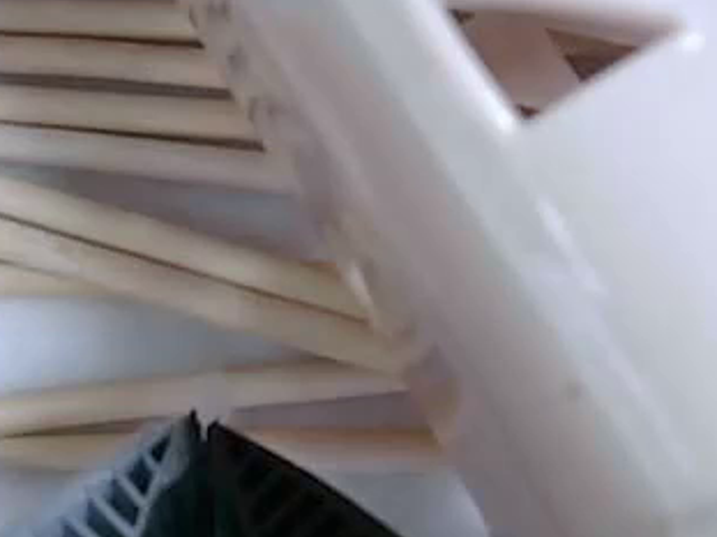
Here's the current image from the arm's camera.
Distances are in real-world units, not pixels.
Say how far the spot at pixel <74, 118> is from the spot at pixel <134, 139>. Around 0.9cm.
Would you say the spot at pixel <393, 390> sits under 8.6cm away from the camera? nope
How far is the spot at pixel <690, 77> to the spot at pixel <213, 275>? 8.4cm or so.
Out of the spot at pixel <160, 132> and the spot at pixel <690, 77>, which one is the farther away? That's the spot at pixel <160, 132>.
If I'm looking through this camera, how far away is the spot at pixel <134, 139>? Roughly 14.7cm.
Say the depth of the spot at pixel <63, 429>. Estimated at 14.3cm.
